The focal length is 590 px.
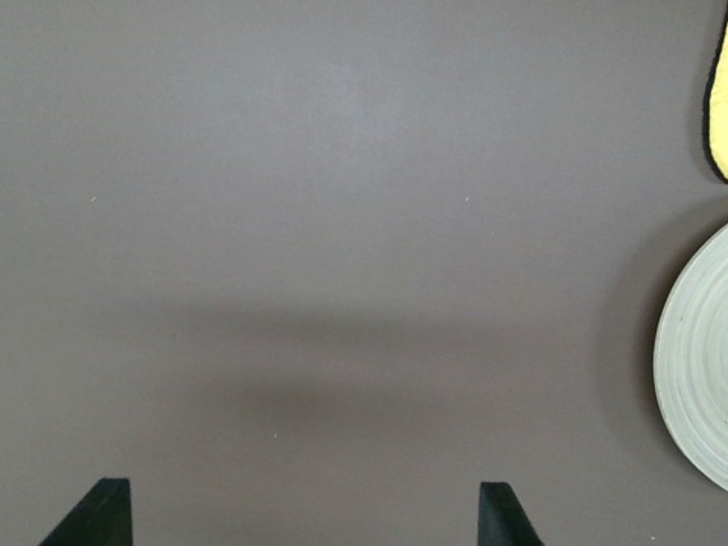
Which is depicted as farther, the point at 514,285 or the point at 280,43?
the point at 514,285

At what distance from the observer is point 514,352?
562 mm

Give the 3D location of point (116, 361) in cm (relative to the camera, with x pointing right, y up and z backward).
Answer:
(-23.5, -8.4, -55.1)

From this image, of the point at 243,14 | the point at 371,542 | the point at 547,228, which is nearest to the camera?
the point at 243,14

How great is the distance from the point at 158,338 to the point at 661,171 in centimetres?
49.1

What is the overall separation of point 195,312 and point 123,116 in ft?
0.621

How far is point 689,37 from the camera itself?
0.528 m

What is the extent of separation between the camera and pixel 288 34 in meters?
0.517

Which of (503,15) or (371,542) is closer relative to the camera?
(503,15)

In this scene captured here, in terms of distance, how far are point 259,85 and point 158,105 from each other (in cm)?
9.2

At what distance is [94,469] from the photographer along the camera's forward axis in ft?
1.850

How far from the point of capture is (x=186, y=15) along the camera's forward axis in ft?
1.680

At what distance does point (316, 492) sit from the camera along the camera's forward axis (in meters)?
0.574

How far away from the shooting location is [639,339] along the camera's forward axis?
565 millimetres

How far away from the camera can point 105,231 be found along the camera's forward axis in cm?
53.5

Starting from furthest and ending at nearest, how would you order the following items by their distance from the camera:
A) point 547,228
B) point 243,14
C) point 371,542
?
point 371,542, point 547,228, point 243,14

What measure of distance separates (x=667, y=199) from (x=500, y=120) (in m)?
0.172

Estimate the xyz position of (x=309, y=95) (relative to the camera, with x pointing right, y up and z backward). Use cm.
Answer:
(-4.9, 15.9, -52.4)

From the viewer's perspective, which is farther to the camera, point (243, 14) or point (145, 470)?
point (145, 470)

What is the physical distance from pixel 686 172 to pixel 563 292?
6.11 inches

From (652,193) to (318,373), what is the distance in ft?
1.152

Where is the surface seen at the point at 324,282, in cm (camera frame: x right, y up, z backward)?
(-3.7, -0.8, -54.8)

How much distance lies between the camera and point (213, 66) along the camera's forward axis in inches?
20.41
